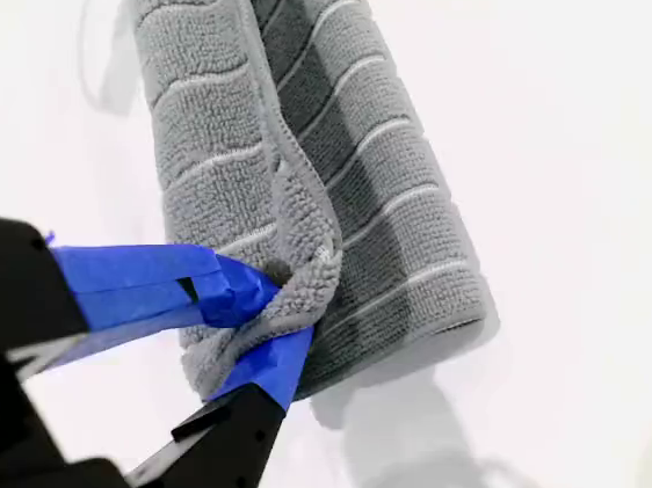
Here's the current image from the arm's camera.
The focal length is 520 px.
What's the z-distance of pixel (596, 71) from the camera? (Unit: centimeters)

14.2

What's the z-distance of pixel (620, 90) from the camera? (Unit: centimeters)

13.8

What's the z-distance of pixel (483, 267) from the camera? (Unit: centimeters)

15.1

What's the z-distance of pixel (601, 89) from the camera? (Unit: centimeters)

14.1

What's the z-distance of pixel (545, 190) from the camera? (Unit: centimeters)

14.6

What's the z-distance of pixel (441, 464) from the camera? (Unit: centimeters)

15.2

